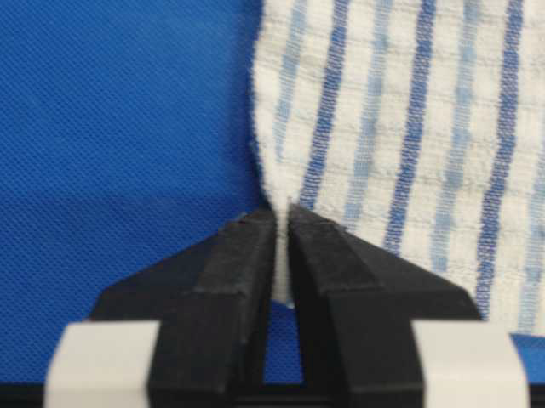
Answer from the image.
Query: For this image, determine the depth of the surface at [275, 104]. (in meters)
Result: 0.17
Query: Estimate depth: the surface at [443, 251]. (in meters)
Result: 0.18
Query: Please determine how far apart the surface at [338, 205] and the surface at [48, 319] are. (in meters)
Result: 0.10
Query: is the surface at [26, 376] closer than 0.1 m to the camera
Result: nope
